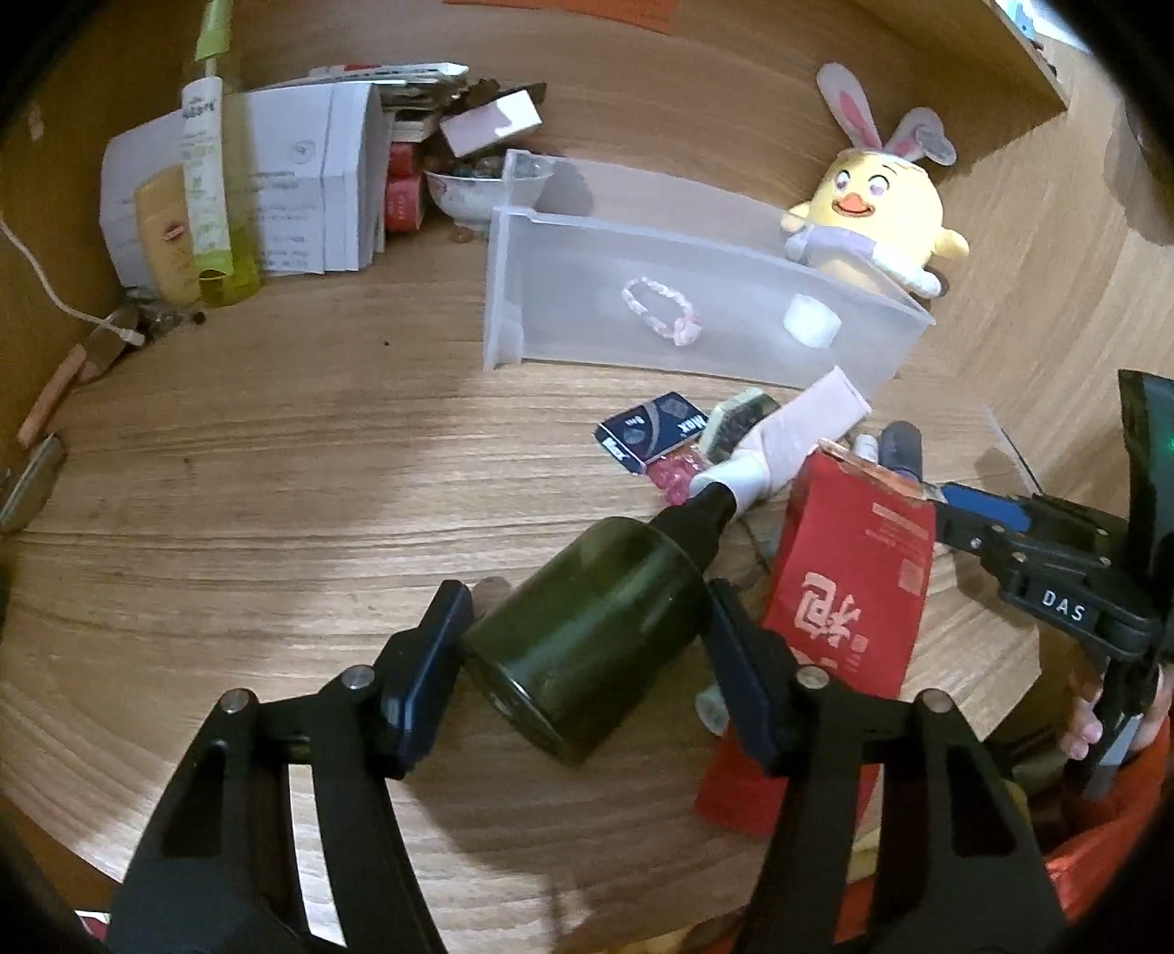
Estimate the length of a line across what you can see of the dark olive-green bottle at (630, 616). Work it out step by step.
True size ≈ 3.7 cm
Edge pixels: (563, 550), (672, 658)
Apparent size = √((672 − 563)² + (658 − 550)²) = 153 px
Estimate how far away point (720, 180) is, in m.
0.393
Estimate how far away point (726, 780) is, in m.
0.088
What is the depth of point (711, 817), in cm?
8.4
